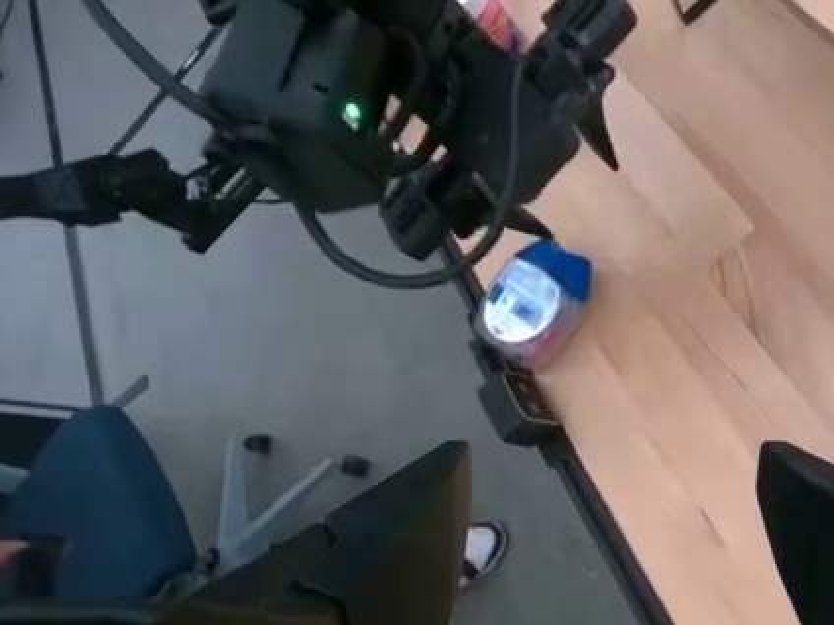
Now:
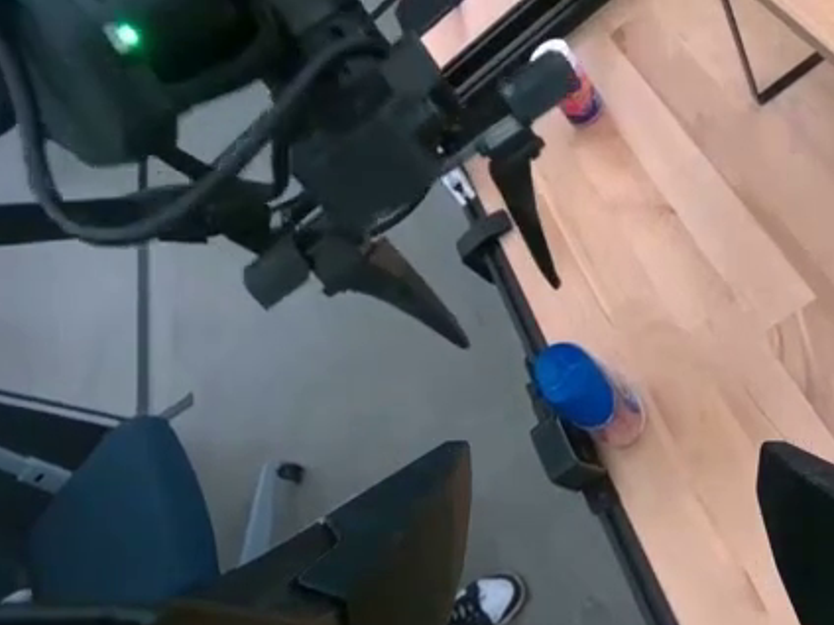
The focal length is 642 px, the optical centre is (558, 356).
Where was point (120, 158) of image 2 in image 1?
moved
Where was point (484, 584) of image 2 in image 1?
[465, 534]
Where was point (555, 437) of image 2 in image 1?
[502, 395]
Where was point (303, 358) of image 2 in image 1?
[256, 328]
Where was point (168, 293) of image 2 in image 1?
[104, 274]
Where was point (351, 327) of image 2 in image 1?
[301, 291]
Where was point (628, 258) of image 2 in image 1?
[563, 201]
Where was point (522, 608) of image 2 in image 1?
[504, 553]
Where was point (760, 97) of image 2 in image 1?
[685, 16]
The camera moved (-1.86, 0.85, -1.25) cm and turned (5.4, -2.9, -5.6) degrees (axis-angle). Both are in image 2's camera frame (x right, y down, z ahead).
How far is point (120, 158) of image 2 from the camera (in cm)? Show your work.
Match in image 1: it moved, so can't triangulate
Depth ≈ 23.3 cm
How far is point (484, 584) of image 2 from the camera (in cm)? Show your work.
Match in image 1: (465, 534)
Lens distortion: small
Without the rotation = (465, 534) rotated by (-5.4, 2.9, 5.6) degrees = (475, 591)
Disparity in x = 475 - 484 = -9 px, too small to triangulate
Depth ≈ 138.3 cm
